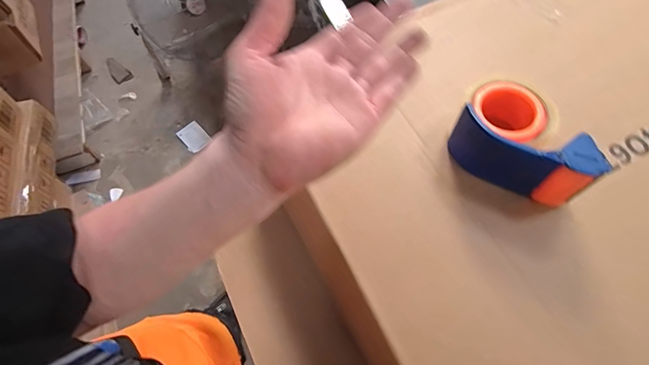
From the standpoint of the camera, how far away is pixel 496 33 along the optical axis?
0.50m

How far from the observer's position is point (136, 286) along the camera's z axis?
27.6 centimetres

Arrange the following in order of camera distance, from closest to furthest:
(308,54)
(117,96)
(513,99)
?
(308,54), (513,99), (117,96)

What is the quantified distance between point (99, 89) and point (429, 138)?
1849 millimetres

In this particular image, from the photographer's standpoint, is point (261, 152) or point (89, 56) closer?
point (261, 152)

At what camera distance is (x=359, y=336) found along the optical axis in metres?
0.51

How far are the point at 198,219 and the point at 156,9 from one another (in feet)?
5.52

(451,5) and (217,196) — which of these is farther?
(451,5)

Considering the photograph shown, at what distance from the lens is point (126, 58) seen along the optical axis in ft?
6.22

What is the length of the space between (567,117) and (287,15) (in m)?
0.38

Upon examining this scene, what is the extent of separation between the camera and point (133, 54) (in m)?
1.90

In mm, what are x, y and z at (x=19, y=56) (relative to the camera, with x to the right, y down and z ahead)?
(-991, -409, 1195)

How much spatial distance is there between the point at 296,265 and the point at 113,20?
6.534 feet

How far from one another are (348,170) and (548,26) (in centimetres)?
34.9

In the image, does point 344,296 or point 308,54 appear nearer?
point 308,54

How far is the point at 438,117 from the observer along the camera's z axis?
44.6 cm

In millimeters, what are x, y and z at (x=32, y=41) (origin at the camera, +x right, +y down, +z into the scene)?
(-965, -464, 1215)

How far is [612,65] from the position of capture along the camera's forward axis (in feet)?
1.56

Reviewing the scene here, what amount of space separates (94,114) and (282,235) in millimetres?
1511

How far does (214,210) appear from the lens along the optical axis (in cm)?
24.1

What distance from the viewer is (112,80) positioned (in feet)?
5.86

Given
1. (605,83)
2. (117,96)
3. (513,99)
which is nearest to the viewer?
(513,99)

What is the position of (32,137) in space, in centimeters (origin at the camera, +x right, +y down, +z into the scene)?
(-81.2, -12.5, 102.5)
